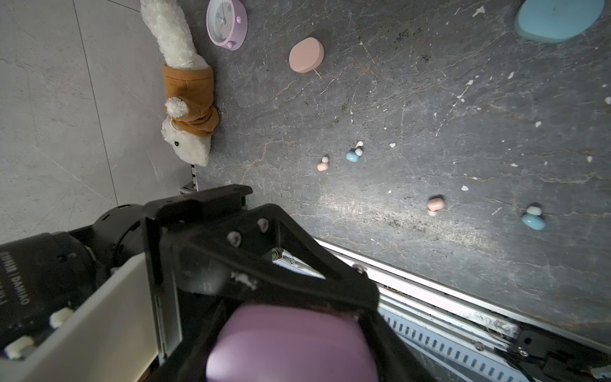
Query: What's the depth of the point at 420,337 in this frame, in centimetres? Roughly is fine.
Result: It's about 39 centimetres away.
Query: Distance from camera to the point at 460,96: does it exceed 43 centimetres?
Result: No
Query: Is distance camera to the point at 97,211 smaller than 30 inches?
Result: Yes
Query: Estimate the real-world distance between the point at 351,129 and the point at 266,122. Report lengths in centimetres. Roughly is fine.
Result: Around 19 centimetres.
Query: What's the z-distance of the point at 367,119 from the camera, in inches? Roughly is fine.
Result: The point at 367,119 sits about 14 inches away.
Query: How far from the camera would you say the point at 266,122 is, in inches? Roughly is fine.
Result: Estimated at 18 inches.
